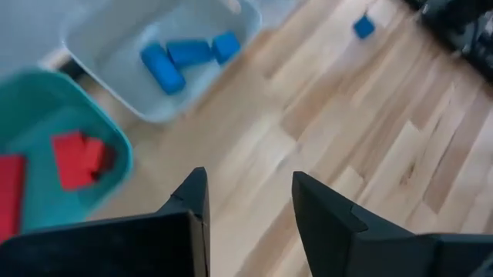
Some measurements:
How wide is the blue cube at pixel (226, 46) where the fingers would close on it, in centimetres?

3.8 cm

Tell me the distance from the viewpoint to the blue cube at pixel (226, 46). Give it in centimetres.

33.7 cm

